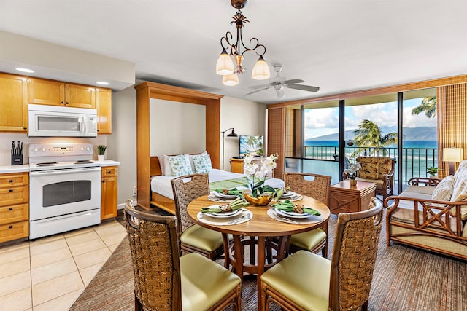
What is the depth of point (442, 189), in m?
2.86
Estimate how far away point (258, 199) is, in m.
1.88
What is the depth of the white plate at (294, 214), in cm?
155.0
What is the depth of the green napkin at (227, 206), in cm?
170.3
